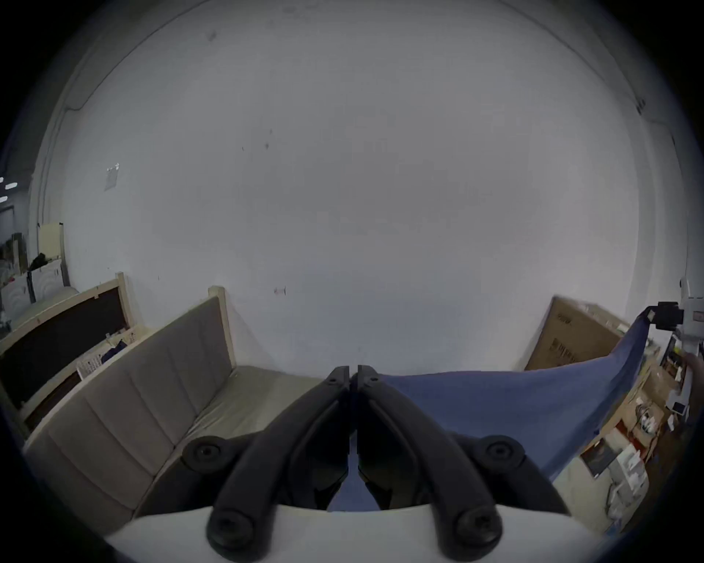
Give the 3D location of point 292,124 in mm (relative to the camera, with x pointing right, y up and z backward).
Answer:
(-213, 559, -579)

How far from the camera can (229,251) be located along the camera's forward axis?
2.349ft

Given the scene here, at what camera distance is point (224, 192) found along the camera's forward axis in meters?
0.653

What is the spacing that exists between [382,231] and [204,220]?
2.306 ft

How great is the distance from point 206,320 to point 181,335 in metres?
0.143

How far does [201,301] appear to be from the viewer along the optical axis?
648 millimetres

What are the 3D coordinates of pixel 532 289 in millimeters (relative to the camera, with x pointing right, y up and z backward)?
(794, -32, -698)

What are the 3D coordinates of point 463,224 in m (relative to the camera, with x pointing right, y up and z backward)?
(0.391, 0.203, -0.650)

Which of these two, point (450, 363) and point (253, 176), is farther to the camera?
point (450, 363)

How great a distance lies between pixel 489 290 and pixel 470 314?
12.3cm

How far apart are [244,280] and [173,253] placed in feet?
1.385

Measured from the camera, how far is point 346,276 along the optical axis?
72.3 centimetres

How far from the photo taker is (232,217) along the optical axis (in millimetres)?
679

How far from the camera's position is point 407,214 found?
2.145 ft

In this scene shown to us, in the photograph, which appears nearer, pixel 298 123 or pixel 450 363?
pixel 298 123

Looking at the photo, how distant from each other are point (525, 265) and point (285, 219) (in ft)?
3.153

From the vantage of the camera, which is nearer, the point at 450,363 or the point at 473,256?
the point at 473,256

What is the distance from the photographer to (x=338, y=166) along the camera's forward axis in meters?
0.620

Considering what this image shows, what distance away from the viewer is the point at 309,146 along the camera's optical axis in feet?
1.980

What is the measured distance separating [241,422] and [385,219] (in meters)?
0.861

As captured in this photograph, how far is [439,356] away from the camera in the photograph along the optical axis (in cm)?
79.9
